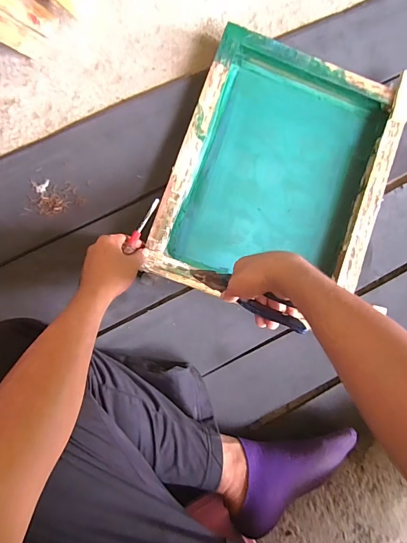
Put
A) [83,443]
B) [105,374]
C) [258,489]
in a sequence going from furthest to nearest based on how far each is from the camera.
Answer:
1. [258,489]
2. [105,374]
3. [83,443]

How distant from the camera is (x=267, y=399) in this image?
2.075 ft

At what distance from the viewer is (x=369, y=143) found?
26.30 inches

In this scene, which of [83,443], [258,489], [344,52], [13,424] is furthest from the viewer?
[344,52]

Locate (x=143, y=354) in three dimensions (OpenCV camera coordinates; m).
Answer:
(-0.101, 0.139, 0.596)

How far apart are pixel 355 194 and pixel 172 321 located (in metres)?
0.400

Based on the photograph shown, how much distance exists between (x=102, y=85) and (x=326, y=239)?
1.600 feet

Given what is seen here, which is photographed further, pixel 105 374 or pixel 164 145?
pixel 164 145

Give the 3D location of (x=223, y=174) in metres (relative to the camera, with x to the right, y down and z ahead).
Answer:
(0.035, -0.174, 0.648)

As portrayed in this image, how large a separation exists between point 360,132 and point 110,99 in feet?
1.497

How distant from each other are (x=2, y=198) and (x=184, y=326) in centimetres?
37.2

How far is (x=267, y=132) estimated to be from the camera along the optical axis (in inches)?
26.24

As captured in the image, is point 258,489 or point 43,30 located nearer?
point 258,489

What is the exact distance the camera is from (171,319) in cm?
60.6

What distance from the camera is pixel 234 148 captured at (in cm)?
65.1

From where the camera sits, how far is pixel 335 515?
0.628 metres

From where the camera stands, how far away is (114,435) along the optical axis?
18.14 inches

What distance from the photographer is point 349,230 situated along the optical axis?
642 millimetres

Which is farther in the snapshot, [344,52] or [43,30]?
[344,52]

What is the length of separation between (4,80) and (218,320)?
22.05 inches

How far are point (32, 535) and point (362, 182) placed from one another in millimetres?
704

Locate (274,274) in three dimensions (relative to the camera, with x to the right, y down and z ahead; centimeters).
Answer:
(8.0, 0.3, 41.6)

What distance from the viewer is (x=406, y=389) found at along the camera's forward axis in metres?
0.298
